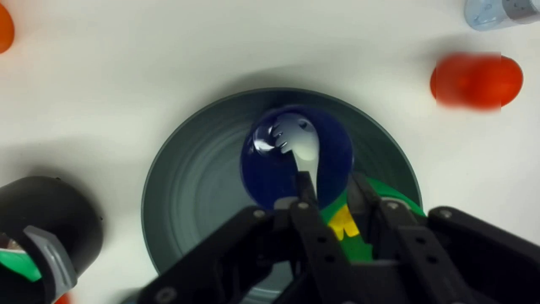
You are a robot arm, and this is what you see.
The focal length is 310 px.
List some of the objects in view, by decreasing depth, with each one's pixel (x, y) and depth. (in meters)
- dark gray plate: [193, 185]; 0.299 m
- green object: [21, 263]; 0.294 m
- black mug: [57, 226]; 0.259 m
- red tomato: [484, 81]; 0.217 m

